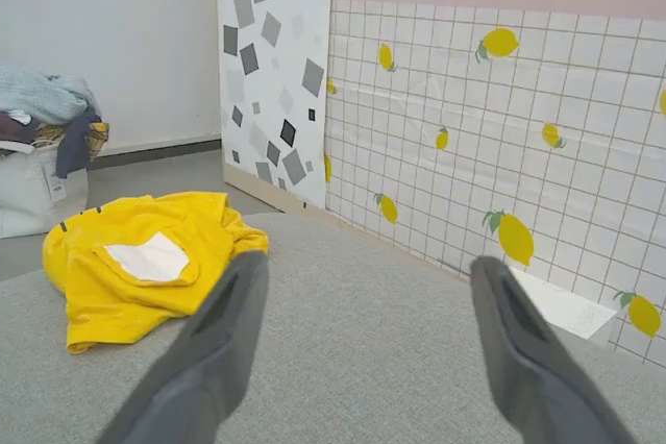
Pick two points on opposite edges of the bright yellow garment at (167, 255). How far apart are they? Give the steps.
True size ≈ 17.3 cm
Opposite edges: (64, 293), (248, 227)
Apparent size = √((248 − 64)² + (293 − 227)²) = 195 px
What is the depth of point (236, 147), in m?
1.687
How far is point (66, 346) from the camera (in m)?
0.375
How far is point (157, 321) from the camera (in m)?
0.403
